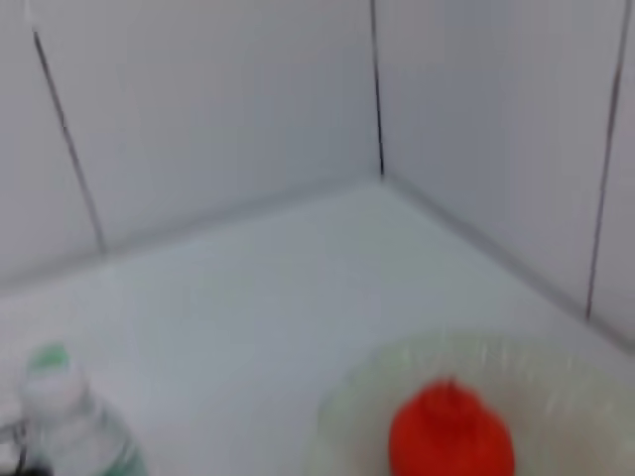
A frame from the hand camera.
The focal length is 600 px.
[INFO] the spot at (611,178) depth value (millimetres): 494
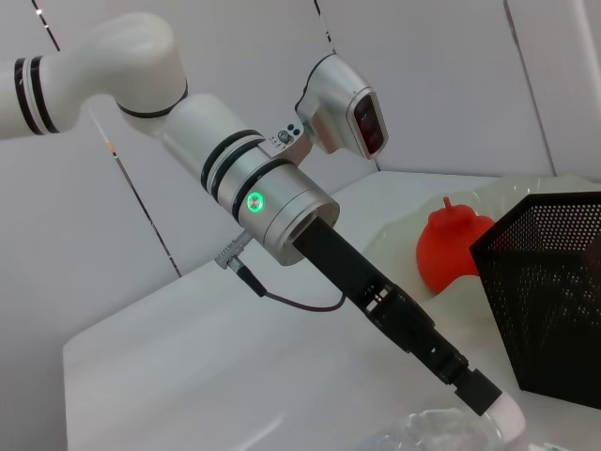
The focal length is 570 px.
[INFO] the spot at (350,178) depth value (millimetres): 1032
